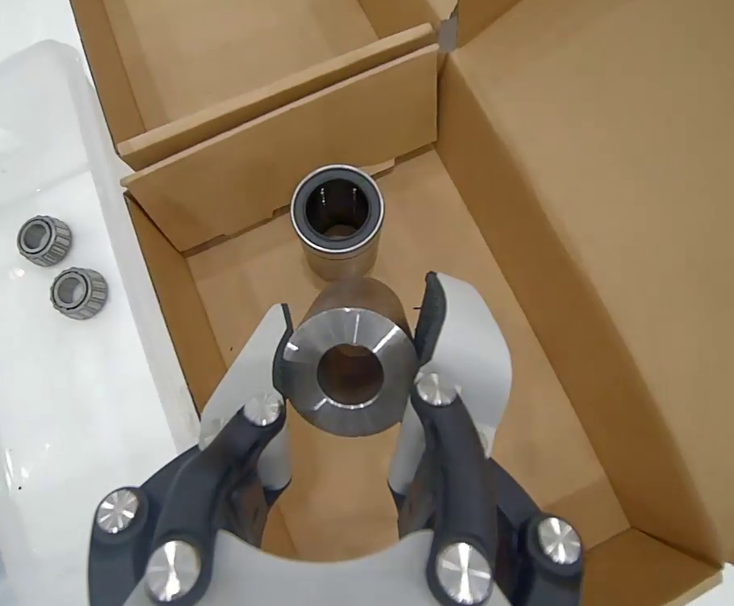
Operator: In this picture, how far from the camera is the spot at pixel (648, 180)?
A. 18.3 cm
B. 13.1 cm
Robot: A
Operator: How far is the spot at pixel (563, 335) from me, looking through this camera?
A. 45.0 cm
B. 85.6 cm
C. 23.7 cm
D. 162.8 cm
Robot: C
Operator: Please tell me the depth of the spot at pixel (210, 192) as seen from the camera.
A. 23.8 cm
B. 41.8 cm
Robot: A
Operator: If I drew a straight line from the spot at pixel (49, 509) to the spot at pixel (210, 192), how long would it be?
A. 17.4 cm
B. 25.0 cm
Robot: B
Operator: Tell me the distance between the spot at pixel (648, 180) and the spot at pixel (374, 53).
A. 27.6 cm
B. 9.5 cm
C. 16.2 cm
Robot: C
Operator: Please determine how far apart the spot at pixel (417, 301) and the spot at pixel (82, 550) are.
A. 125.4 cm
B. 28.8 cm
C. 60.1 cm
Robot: B
